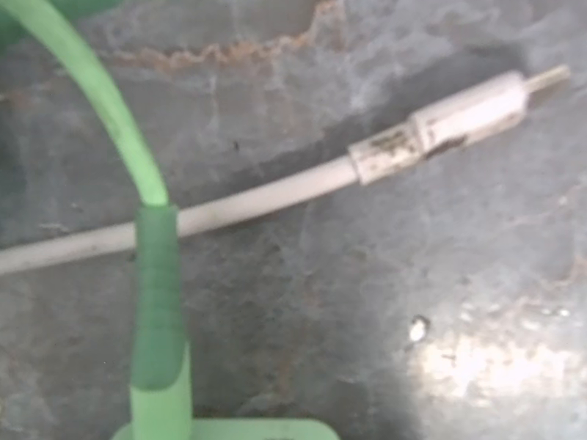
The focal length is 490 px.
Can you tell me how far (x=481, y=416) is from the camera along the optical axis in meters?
0.095

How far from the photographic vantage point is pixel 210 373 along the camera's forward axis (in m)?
0.089

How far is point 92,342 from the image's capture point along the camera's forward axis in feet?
0.282

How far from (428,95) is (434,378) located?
0.048 m

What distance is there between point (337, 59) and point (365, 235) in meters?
0.028

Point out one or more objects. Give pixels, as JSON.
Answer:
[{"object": "green cable", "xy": [161, 319]}]

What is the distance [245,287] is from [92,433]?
0.129 ft

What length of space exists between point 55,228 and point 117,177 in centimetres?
1.4

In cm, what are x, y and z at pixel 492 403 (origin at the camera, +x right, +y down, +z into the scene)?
(3.7, 3.2, 9.4)

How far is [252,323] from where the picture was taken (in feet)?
0.288

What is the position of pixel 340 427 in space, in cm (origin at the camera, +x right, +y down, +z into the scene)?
(0.9, 3.7, 9.3)

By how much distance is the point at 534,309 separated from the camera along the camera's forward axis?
0.091 meters

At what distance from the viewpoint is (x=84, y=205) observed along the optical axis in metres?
0.082

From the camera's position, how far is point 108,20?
7.7 cm

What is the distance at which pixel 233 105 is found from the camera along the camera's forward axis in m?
0.081
